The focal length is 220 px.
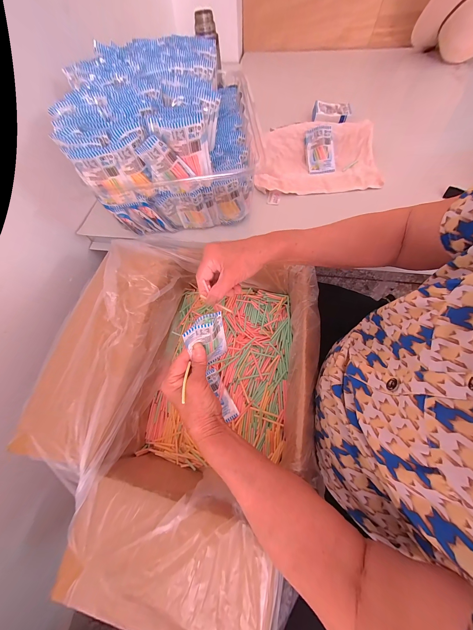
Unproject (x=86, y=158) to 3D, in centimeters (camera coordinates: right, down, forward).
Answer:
(-22.7, -23.7, 33.3)

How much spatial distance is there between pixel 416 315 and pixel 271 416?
0.277 meters

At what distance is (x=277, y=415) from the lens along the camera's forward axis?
401 millimetres

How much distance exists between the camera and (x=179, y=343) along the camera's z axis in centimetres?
47.9

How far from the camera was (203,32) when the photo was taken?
579 millimetres

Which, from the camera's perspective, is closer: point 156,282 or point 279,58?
point 156,282

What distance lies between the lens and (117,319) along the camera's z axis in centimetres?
36.1

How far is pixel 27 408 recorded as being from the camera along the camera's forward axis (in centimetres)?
31.3

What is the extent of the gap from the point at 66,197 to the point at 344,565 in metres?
0.768

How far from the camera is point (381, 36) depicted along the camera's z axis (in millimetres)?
929

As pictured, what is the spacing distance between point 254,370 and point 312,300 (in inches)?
7.02

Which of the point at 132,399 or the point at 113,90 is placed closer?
the point at 132,399

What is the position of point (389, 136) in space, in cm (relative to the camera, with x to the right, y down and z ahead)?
(73.4, -85.8, 105.4)

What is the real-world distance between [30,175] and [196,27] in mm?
574

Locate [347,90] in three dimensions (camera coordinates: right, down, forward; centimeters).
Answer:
(54.2, -110.1, 107.6)

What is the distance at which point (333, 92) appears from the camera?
109.8 cm

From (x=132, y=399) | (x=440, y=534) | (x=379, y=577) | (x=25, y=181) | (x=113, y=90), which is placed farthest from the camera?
(x=25, y=181)

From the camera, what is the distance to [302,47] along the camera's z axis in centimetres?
98.5

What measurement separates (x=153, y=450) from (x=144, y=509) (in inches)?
6.29

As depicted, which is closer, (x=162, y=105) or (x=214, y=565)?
(x=214, y=565)

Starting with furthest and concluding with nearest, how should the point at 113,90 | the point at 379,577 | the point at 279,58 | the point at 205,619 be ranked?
1. the point at 279,58
2. the point at 113,90
3. the point at 205,619
4. the point at 379,577

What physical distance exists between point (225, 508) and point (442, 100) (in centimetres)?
153.9

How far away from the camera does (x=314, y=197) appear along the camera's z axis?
529 millimetres
